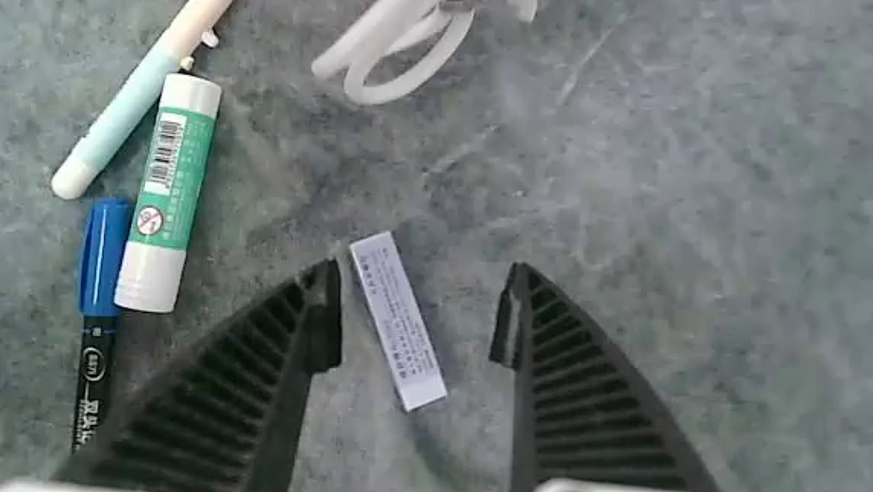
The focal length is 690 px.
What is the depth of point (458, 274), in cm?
25.9
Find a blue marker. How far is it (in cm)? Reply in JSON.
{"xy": [96, 326], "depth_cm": 24.0}
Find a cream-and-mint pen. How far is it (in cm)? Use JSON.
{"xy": [185, 34], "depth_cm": 26.4}
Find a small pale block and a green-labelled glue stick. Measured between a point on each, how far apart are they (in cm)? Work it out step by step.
Small pale block: pixel (397, 320), depth ≈ 25.1 cm
Green-labelled glue stick: pixel (170, 191), depth ≈ 24.3 cm
Gap across the image ≈ 9.3 cm
Depth gap = 25.1 - 24.3 = 0.8 cm
Total distance = sqrt(gap across the image^2 + depth gap^2) = sqrt(9.3^2 + 0.8^2) = 9.3 cm
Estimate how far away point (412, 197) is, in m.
0.264
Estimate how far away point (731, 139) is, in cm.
27.5
